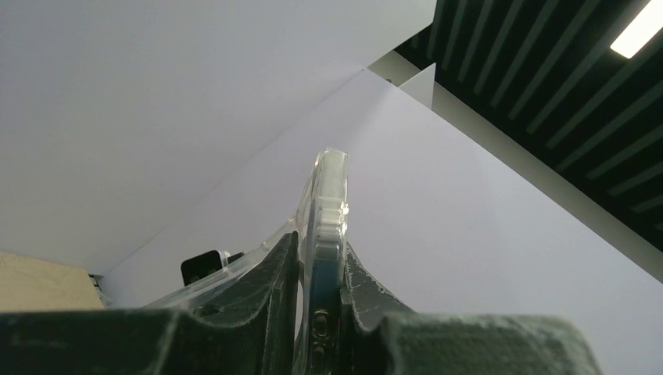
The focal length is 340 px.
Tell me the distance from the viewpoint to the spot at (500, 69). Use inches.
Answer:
87.0 in.
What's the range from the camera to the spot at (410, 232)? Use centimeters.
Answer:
79.4 cm.
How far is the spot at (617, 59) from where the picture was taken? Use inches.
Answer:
64.4 in.
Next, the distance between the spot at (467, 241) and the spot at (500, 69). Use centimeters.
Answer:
188.3 cm.
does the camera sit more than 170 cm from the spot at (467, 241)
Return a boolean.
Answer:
False
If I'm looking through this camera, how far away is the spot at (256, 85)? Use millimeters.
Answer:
771 mm.
